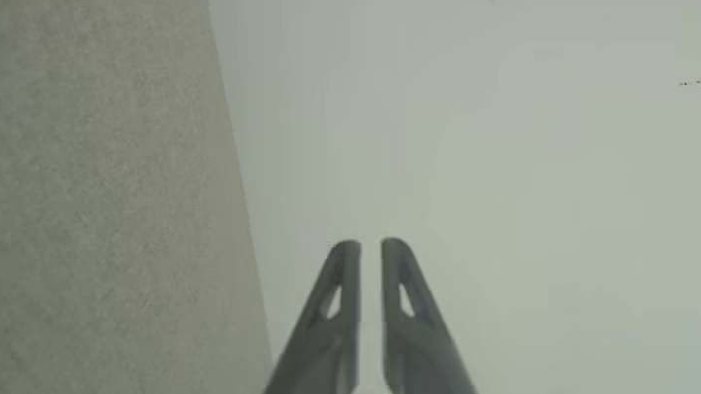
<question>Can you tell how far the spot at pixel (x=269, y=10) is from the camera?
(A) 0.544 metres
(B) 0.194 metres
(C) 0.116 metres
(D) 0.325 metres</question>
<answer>(A)</answer>
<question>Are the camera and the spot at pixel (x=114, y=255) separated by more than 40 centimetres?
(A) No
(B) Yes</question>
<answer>(A)</answer>
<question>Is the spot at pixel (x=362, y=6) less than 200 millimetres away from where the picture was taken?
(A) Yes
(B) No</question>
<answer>(B)</answer>
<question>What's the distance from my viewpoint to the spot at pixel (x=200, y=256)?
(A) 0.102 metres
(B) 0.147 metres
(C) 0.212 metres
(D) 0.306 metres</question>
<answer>(D)</answer>
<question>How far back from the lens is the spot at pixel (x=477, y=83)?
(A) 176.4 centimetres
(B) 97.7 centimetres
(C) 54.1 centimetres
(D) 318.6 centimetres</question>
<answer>(C)</answer>
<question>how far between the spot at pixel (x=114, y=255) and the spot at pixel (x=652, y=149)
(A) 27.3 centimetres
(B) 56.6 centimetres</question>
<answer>(B)</answer>
